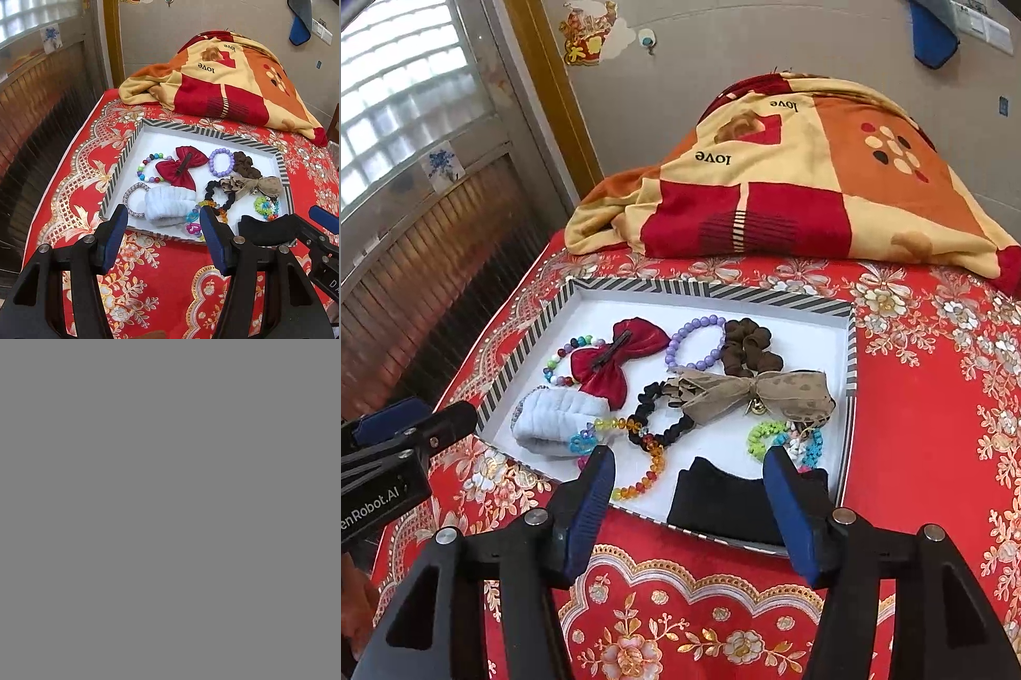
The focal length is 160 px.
Prompt: what is distance of the white ribbed headband at (167, 202) to the camera
1. 44 cm 2. 11 cm 3. 22 cm
Response: 3

Prompt: What's the spatial distance between the surface at (222, 66) and the white ribbed headband at (167, 202)?
1. 46 cm 2. 31 cm 3. 20 cm
Response: 1

Prompt: From the camera, how far is the surface at (96, 59)?
1. 75 cm 2. 50 cm
Response: 2

Prompt: Verify: the surface at (134, 258) has smaller depth from the camera than the surface at (279, 106).
1. No 2. Yes
Response: 2

Prompt: Can you measure the surface at (96, 59) to the surface at (182, 82)?
1. 108 cm 2. 66 cm 3. 176 cm 4. 40 cm
Response: 4

Prompt: Give the depth of the surface at (211, 285) relative to the camera.
1. 7 cm 2. 11 cm 3. 4 cm 4. 19 cm
Response: 4

Prompt: the depth at the surface at (129, 258)?
1. 14 cm 2. 21 cm
Response: 2

